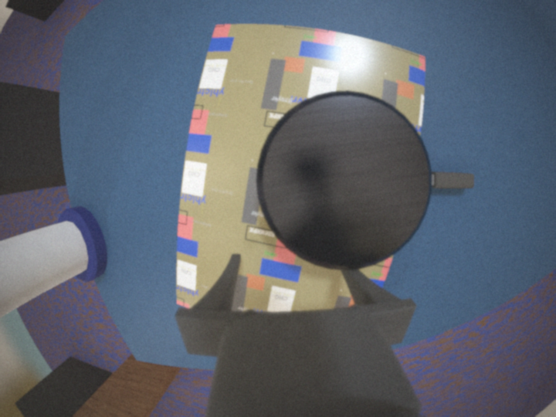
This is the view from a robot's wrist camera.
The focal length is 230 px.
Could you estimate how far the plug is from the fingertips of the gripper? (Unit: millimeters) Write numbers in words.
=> One hundred thirty-four millimetres
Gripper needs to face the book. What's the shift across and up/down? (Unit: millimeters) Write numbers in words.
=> Thirty-two millimetres left / sixty-nine millimetres up
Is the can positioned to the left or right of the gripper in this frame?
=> Right
